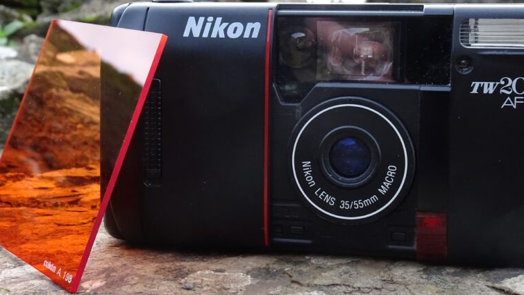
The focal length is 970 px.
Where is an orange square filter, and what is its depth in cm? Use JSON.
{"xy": [68, 146], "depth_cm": 28.1}
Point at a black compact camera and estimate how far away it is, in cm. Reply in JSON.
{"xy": [350, 131], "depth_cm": 26.5}
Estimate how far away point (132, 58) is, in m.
0.259
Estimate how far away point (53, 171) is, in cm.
28.3
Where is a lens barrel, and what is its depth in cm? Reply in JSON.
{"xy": [352, 160], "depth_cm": 26.8}
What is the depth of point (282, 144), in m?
0.269
